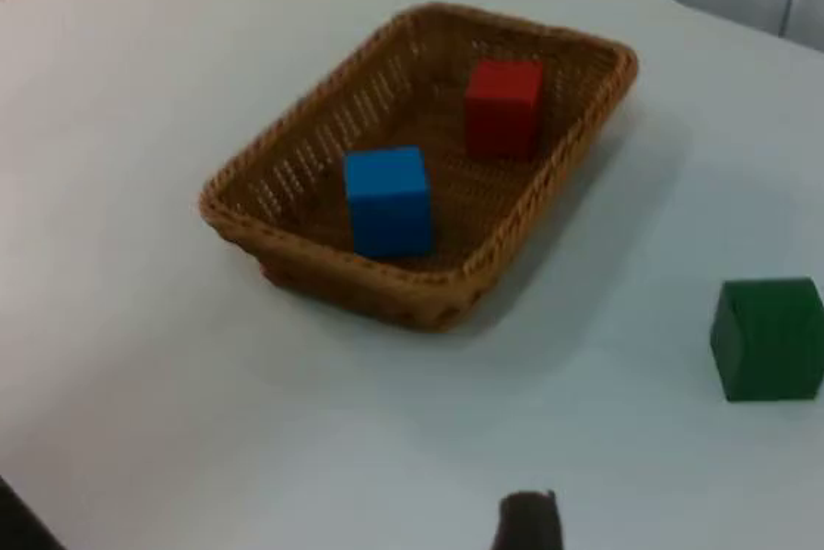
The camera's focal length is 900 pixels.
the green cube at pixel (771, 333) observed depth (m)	0.471
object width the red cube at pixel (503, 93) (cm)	5.1
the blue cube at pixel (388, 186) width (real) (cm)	4.9
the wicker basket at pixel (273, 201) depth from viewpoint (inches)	23.3
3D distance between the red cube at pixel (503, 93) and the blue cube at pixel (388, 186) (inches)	5.0
